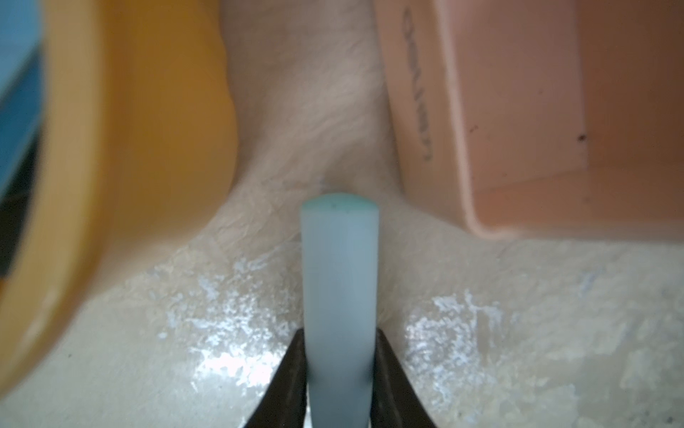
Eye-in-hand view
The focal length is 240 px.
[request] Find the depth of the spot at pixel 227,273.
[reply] 96 millimeters
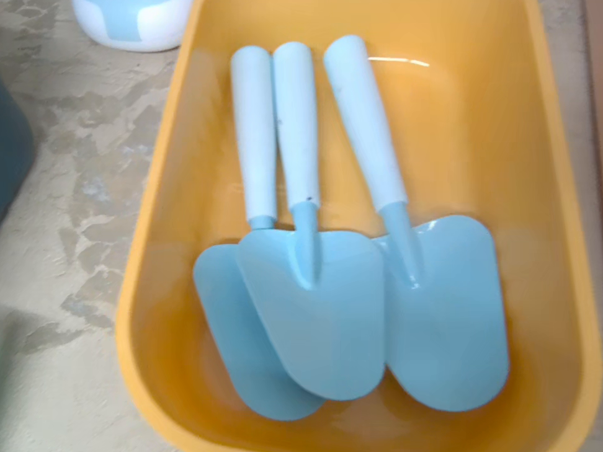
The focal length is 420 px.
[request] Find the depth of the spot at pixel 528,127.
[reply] 203 millimeters
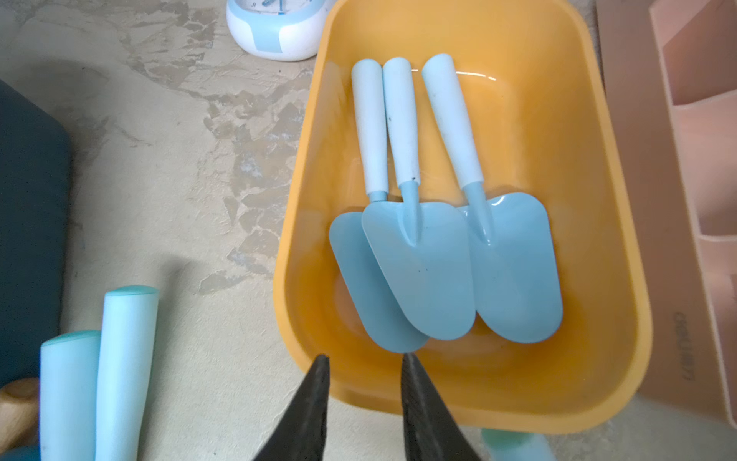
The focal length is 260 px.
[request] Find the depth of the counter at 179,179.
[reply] 215 millimeters
